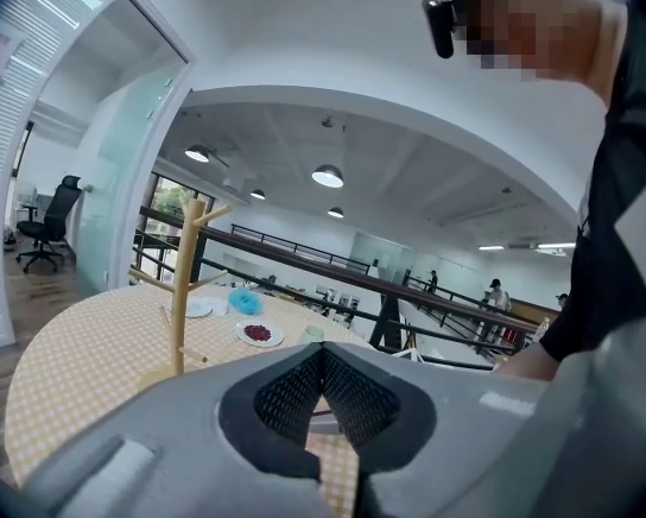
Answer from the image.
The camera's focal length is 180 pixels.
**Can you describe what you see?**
I see my gripper in front of a round table holding a wooden stand with pegs, white plates and a blue item, with a person on the right and a railing overlooking a bright indoor space behind.

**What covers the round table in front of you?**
A yellow and white checked tablecloth.

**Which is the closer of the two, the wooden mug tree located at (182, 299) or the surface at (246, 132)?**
wooden mug tree located at (182, 299)

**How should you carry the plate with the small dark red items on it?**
Keep it level so nothing spills.

